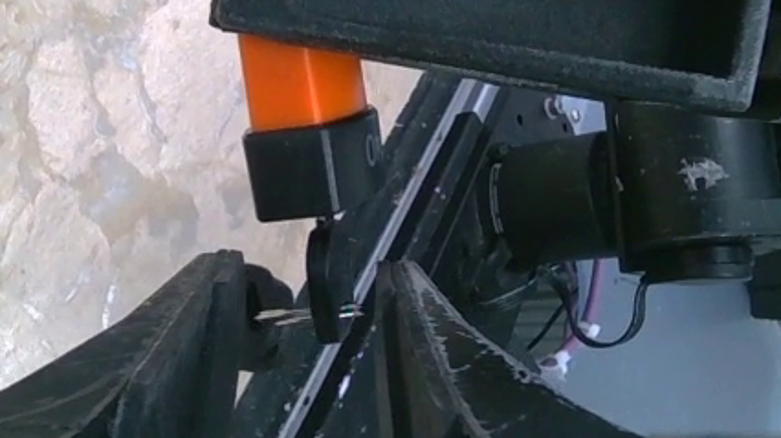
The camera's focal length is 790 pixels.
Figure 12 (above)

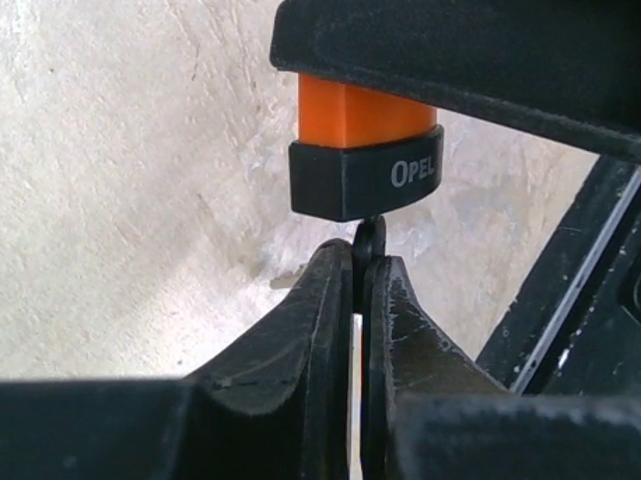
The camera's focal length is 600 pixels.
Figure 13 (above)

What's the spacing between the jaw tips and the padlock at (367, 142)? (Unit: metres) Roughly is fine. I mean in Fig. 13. ~0.04 meters
